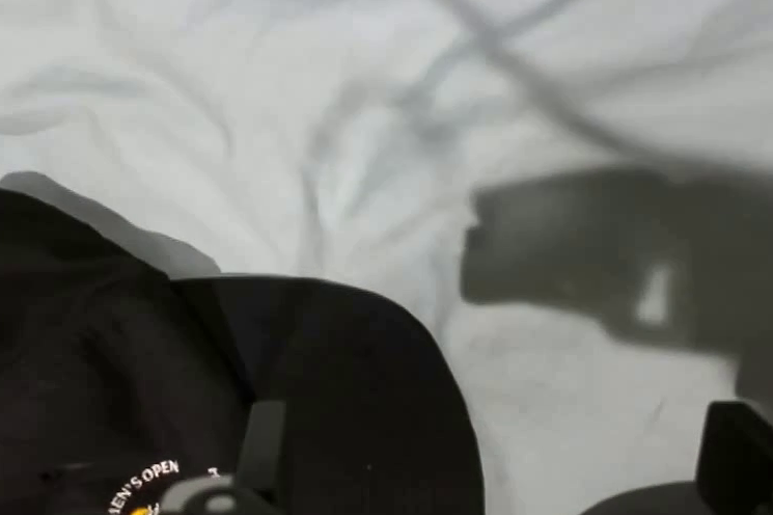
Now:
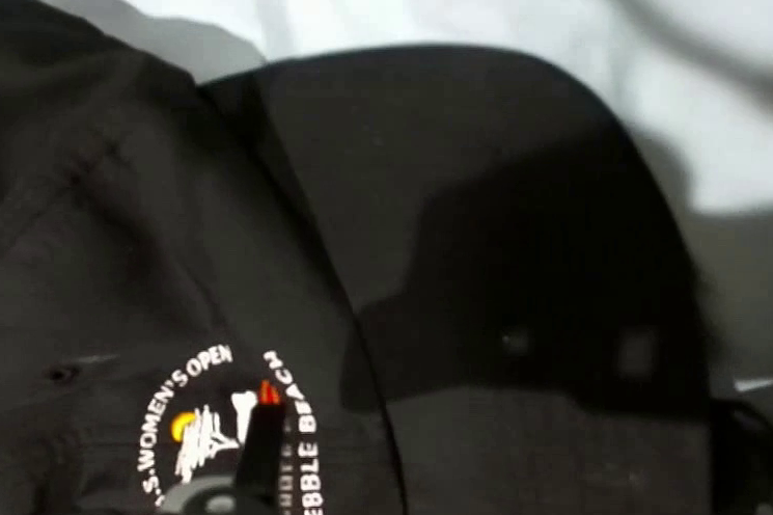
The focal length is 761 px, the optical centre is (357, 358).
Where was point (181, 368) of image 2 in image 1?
[137, 475]
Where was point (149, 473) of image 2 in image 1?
out of view
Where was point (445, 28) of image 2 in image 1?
[343, 278]
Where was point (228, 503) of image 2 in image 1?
on the gripper
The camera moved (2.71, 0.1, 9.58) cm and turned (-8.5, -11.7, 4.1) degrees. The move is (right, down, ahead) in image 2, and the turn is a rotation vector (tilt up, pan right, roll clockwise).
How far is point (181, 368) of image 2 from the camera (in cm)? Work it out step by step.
Same point in image 1: (137, 475)
Lens distortion: small
Corrected for the turn = (137, 475) rotated by (8.5, 11.7, -4.1) degrees = (304, 368)
Parallax in x = 304 − 181 = 123 px
Pixels from centre = 304 − 357 = -53 px
Depth = (focal length × move right − pixels from centre × move ahead) ÷ parallax = (761 × 2.71 − (-53) × 9.58) ÷ 123 = (2062.31 − (-507.74)) ÷ 123 = 2570.05 ÷ 123 = 20.9 cm
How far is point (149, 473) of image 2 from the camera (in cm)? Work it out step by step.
Same point in image 1: out of view, so can't triangulate
Depth by eye ≈ 21.9 cm
